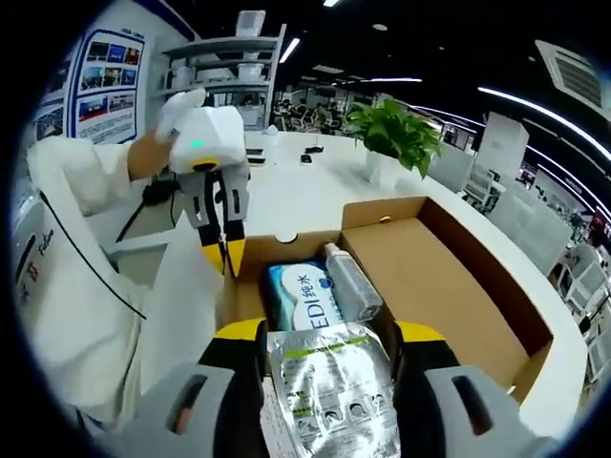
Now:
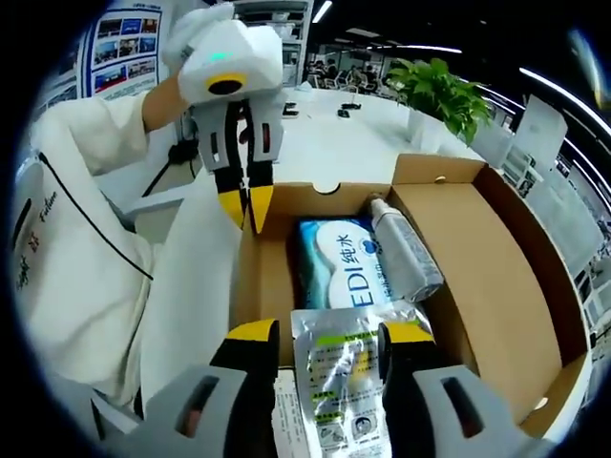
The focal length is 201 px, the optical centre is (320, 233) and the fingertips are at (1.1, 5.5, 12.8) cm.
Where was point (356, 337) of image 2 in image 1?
[317, 350]
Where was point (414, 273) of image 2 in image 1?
[357, 299]
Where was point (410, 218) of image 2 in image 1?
[355, 257]
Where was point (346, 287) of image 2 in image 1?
[306, 315]
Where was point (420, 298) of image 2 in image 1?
[367, 318]
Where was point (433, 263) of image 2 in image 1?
[373, 290]
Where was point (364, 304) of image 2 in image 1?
[321, 327]
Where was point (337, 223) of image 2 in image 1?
[297, 266]
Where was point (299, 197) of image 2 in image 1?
[266, 247]
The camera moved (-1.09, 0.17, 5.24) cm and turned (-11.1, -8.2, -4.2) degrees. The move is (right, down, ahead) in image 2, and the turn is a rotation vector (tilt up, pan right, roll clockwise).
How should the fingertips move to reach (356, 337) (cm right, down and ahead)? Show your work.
In image 1: (317, 350)
Lens distortion: too large to triangulate
Depth by eye ≈ 12.6 cm
Right of the camera ≈ 2.5 cm
Down from the camera ≈ 7.4 cm
Offset = (right, down, depth) - fingertips = (2.5, 7.4, 12.6) - (1.1, 5.5, 12.8) = (1.4, 1.9, -0.2) cm
Would the fingertips close on that exact spot? no
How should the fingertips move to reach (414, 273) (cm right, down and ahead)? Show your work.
In image 1: (357, 299)
Lens distortion: too large to triangulate
Depth by eye ≈ 13.7 cm
Right of the camera ≈ 7.1 cm
Down from the camera ≈ 3.0 cm
Offset = (right, down, depth) - fingertips = (7.1, 3.0, 13.7) - (1.1, 5.5, 12.8) = (6.0, -2.5, 0.9) cm
Would the fingertips close on that exact spot? no
